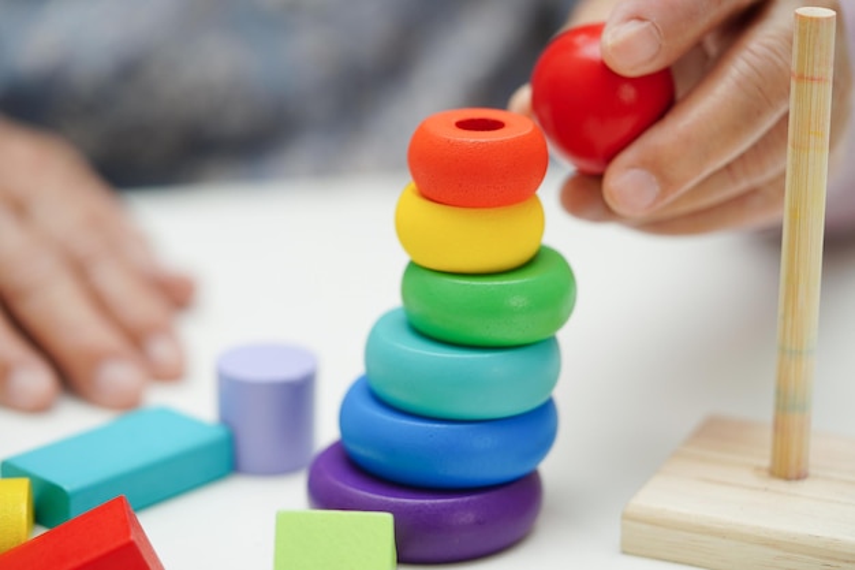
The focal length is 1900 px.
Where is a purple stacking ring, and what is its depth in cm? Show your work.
Position in the image: (429, 510)
Endpoints: (309, 485), (530, 529)
Size in the image = √((530 - 309)² + (529 - 485)²) = 225 px
Physical size ≈ 6.6 cm
Distance = focal length × physical size / size in the image = 1900 × 6.6 / 225 = 55.7 cm
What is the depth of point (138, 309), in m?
0.71
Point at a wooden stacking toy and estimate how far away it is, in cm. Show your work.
Position in the image: (460, 350)
Endpoints: (424, 559), (497, 112)
Size in the image = √((497 - 424)² + (559 - 112)²) = 453 px
Physical size ≈ 13.2 cm
Distance = focal length × physical size / size in the image = 1900 × 13.2 / 453 = 55.4 cm
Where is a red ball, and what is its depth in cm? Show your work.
Position in the image: (593, 100)
Endpoints: (541, 55), (637, 137)
Size in the image = √((637 - 541)² + (137 - 55)²) = 126 px
Physical size ≈ 3.9 cm
Distance = focal length × physical size / size in the image = 1900 × 3.9 / 126 = 58.8 cm
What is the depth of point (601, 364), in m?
0.69
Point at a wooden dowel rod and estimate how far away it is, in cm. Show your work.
Position in the image: (801, 238)
Endpoints: (788, 476), (817, 8)
Size in the image = √((817 - 788)² + (476 - 8)²) = 469 px
Physical size ≈ 13.8 cm
Distance = focal length × physical size / size in the image = 1900 × 13.8 / 469 = 55.9 cm
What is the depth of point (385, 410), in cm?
56.4
